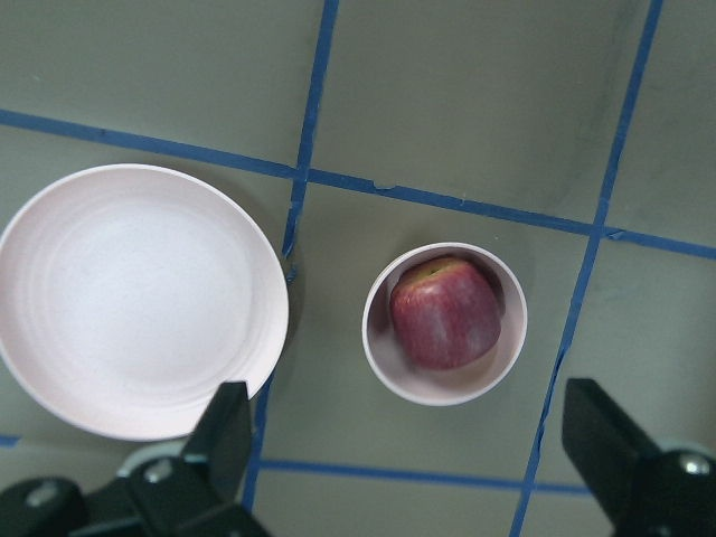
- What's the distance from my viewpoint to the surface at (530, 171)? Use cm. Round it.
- That's 41 cm.
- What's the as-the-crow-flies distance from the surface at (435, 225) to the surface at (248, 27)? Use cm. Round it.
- 19 cm
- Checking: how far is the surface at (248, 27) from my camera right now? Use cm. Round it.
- I'd say 36 cm.
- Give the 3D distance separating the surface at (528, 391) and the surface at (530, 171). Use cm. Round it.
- Somewhere around 18 cm.
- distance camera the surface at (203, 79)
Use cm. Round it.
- That's 36 cm.
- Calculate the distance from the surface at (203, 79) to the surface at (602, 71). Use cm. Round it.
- My estimate is 29 cm.
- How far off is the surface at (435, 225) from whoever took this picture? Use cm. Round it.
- Somewhere near 40 cm.
